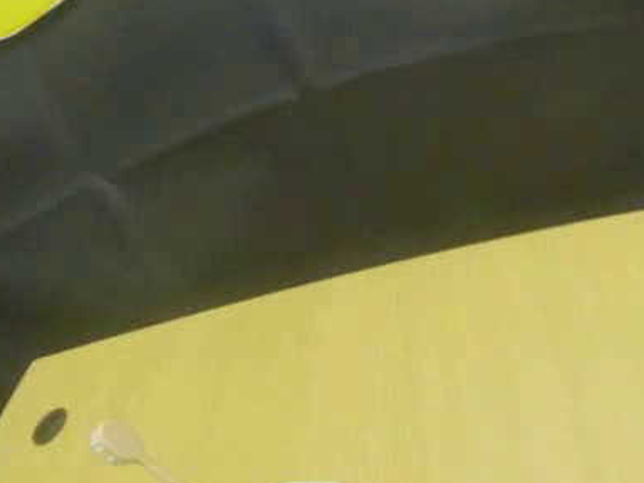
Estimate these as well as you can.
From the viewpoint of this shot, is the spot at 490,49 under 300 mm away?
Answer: No.
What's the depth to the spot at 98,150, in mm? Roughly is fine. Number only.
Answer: 661
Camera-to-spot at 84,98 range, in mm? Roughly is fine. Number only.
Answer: 623
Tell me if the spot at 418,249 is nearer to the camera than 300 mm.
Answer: No.
